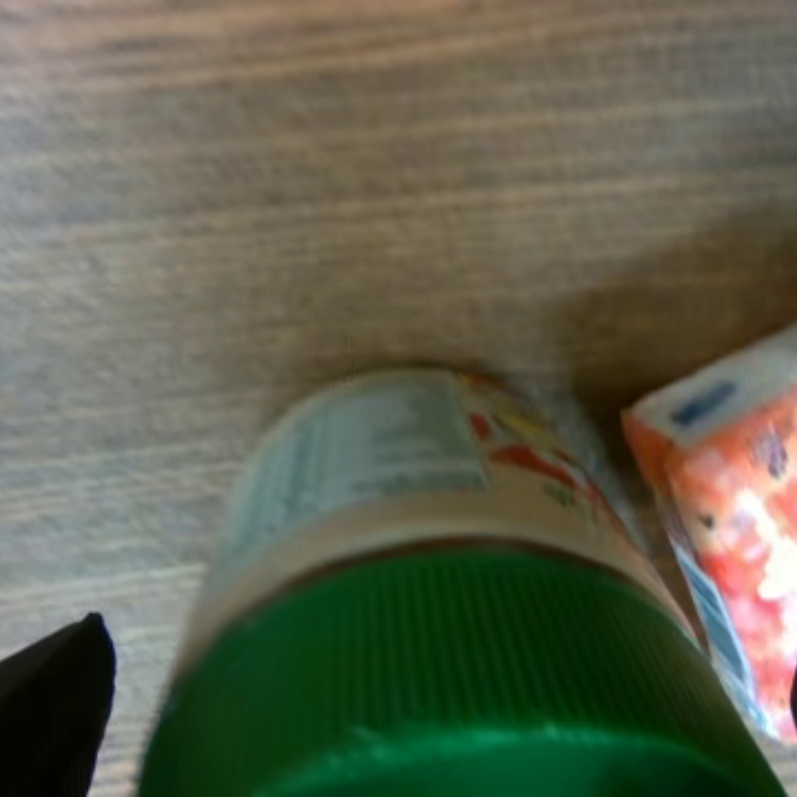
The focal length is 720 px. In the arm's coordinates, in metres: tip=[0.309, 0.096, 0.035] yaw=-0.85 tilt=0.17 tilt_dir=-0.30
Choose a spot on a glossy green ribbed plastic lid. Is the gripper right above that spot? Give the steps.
Glossy green ribbed plastic lid: at (457, 671)
Where the gripper would land: (418, 498)
Error right in the image ≈ -0.004 m
Error up in the image ≈ 0.022 m, after correcting for the viewing angle (in raw pixels, the point is below the landing spot)
Image right, in the arm's axes = (cos(yaw), sin(yaw)) = (cos(-0.85), sin(-0.85)) = (0.660, -0.751)
Image up, in the arm's axes = (-sin(yaw), cos(yaw)) = (0.751, 0.660)
Move = error right * image right + error up * image up = -0.004 * (0.660, -0.751) + 0.022 * (0.751, 0.660) = (0.014, 0.018) m
New position = tip + move = (0.309, 0.096) + (0.014, 0.018) = (0.323, 0.114) m
Distance to move = sqrt(0.014^2 + 0.018^2) = 0.023 m
Lined up (within 0.02 m)? 0.023 >= 0.02, so no
